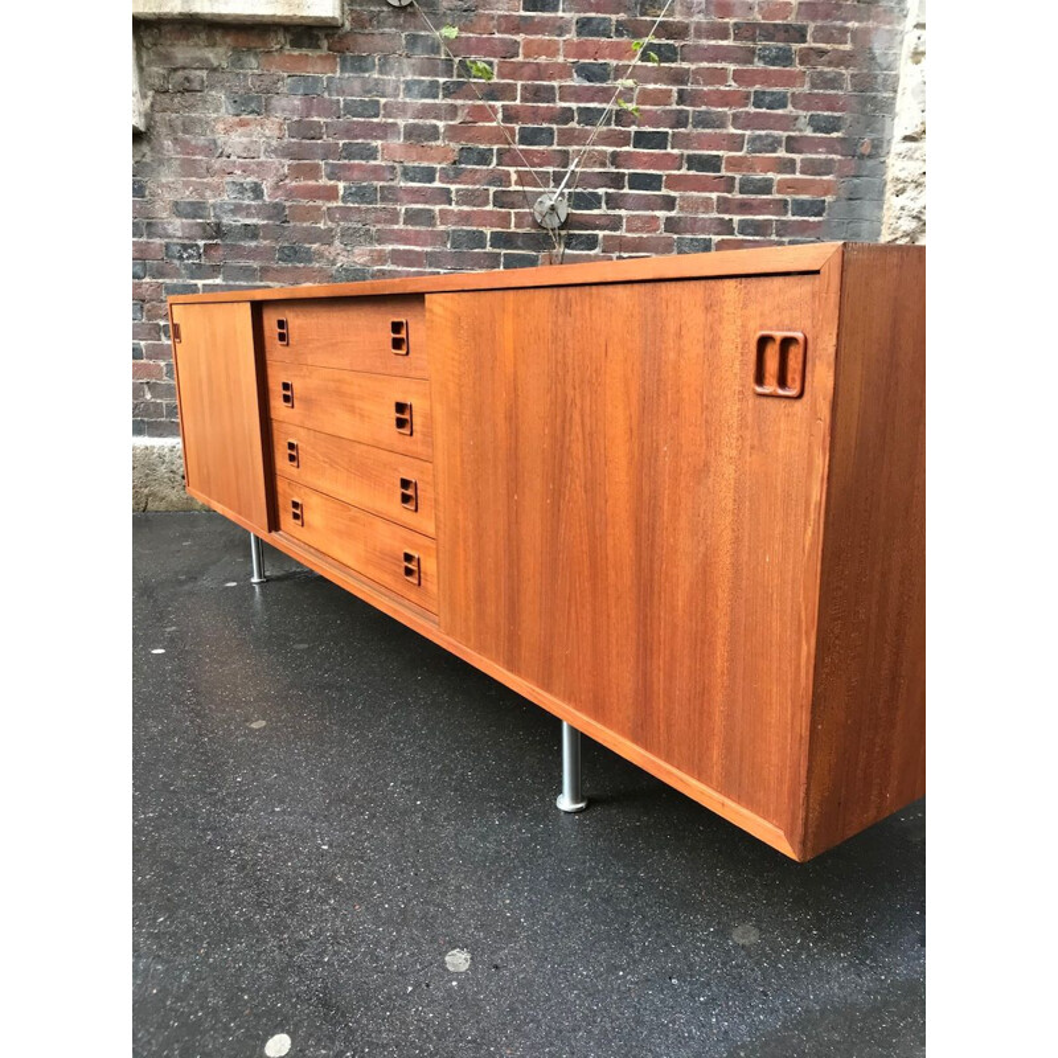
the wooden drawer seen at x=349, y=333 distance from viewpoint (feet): 8
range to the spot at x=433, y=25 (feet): 13
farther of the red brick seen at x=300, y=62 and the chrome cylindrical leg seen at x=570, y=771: red brick
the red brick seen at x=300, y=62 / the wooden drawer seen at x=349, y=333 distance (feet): 6
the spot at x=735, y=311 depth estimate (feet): 5
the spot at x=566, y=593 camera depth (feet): 6
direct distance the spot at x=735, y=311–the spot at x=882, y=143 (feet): 9
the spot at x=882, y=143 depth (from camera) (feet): 13
